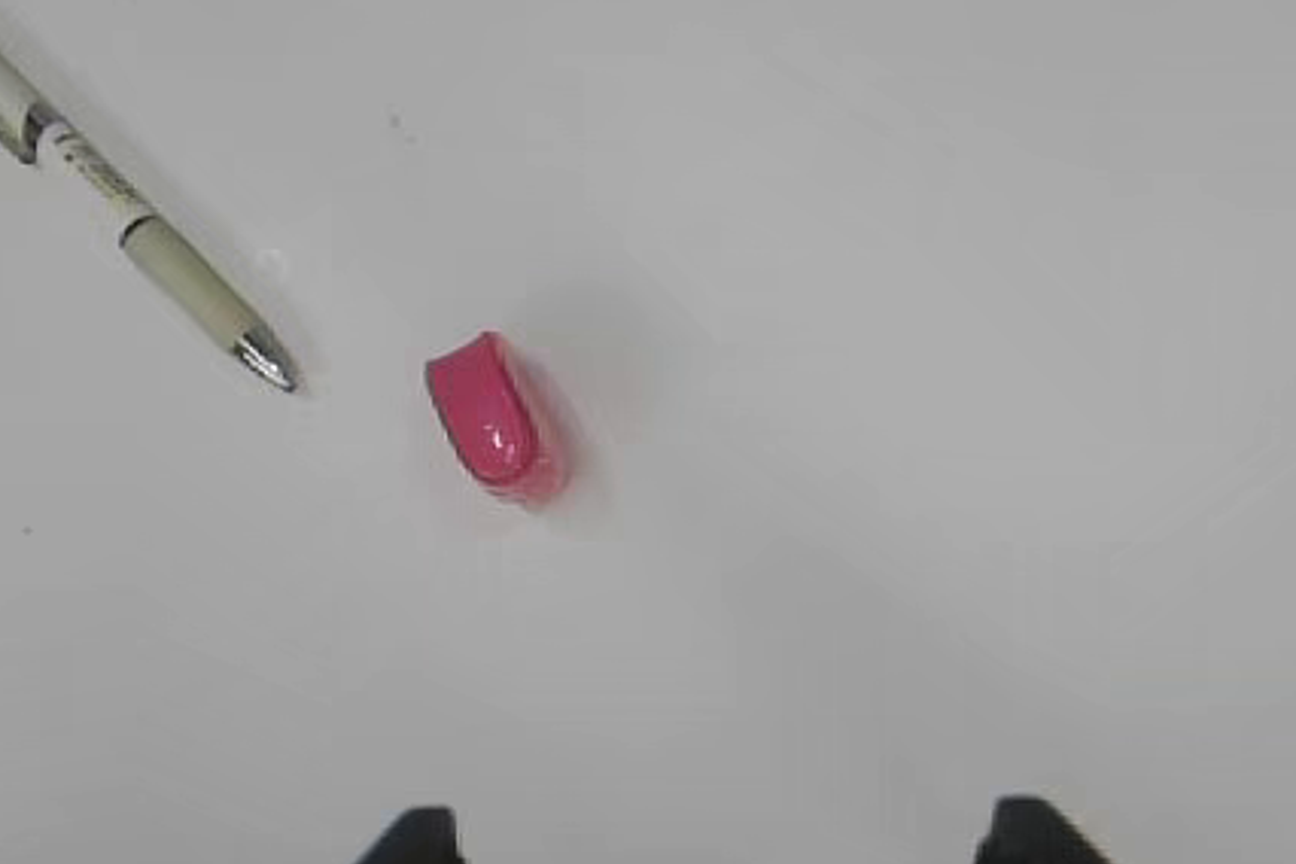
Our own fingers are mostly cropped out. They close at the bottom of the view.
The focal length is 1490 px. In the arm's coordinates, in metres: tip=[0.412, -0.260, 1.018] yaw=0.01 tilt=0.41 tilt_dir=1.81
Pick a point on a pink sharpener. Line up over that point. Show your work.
Pink sharpener: pixel (494, 415)
Going straight down, the gripper lands at: (790, 613)
Gap right in the picture ≈ -0.065 m
Gap up in the picture ≈ 0.046 m
Picture right, in the arm's axes = (cos(yaw), sin(yaw)) = (cos(0.01), sin(0.01)) = (1.000, 0.010)
Picture up, in the arm's axes = (-sin(yaw), cos(yaw)) = (-0.010, 1.000)
Move = gap right × picture right + gap up × picture up = -0.065 × (1.000, 0.010) + 0.046 × (-0.010, 1.000) = (-0.065, 0.045) m
Goal = tip + move = (0.412, -0.260) + (-0.065, 0.045) = (0.347, -0.215) m
Distance to move = √((-0.065)² + 0.045²) = 0.079 m
Lined up to begin with (within 0.02 m)? 0.079 ≥ 0.02, so no
